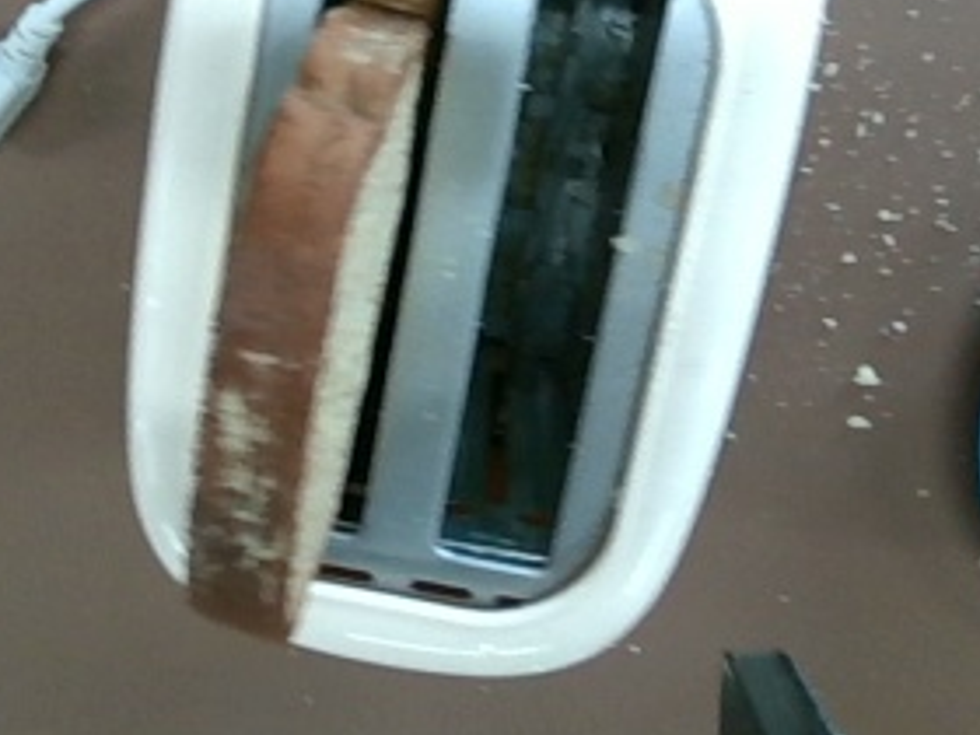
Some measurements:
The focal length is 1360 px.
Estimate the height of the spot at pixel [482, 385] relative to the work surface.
approx. 14.9 centimetres

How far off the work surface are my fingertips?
approx. 28.2 centimetres

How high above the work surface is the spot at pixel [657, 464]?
approx. 16.4 centimetres

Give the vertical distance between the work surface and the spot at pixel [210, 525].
approx. 22.9 centimetres

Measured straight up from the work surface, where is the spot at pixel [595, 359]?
approx. 15.9 centimetres

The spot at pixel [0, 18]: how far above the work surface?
approx. 0.0 centimetres

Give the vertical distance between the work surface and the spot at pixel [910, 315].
approx. 0.0 centimetres

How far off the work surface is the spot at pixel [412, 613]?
approx. 16.3 centimetres

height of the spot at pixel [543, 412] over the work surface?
approx. 14.9 centimetres

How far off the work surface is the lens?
approx. 42.6 centimetres

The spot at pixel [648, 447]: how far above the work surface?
approx. 16.4 centimetres

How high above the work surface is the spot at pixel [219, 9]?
approx. 16.1 centimetres

